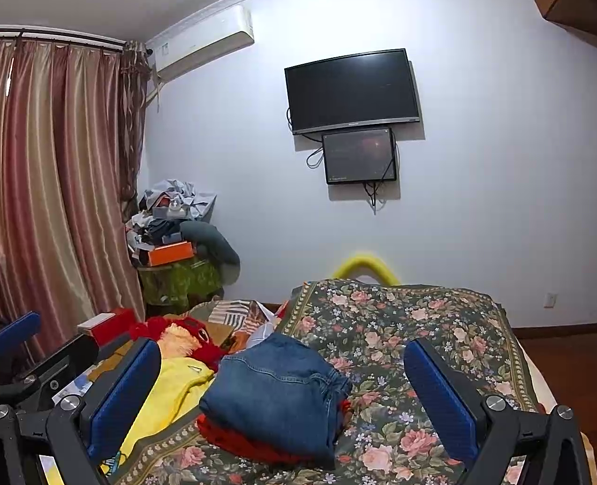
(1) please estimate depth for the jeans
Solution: Roughly 1.5 ft.
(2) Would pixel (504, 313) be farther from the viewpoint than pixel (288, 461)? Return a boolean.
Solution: True
